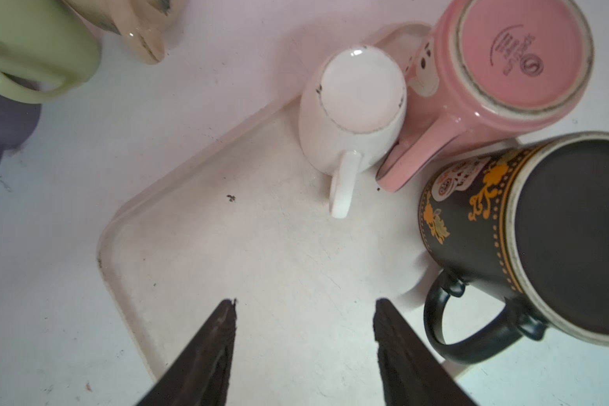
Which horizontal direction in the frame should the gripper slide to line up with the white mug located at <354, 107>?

right

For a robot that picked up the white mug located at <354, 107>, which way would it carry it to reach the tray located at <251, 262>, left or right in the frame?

left

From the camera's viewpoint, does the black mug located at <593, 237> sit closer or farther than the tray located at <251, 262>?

closer

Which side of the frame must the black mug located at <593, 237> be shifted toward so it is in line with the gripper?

left

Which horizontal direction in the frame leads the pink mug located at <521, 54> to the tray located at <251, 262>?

left

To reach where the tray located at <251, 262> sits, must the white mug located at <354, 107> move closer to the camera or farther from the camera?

farther

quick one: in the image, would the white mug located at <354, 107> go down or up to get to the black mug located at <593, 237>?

down

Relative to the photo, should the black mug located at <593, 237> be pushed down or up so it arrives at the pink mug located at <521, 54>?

up

